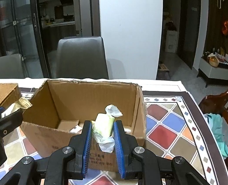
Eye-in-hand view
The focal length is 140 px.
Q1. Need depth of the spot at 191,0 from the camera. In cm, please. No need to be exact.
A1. 207 cm

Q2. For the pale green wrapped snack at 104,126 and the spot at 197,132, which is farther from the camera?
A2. The spot at 197,132

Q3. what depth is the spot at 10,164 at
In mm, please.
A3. 247 mm

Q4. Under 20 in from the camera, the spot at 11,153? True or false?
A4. True

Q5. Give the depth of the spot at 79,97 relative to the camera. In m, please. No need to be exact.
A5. 0.33 m

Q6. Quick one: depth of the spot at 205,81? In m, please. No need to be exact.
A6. 2.02 m

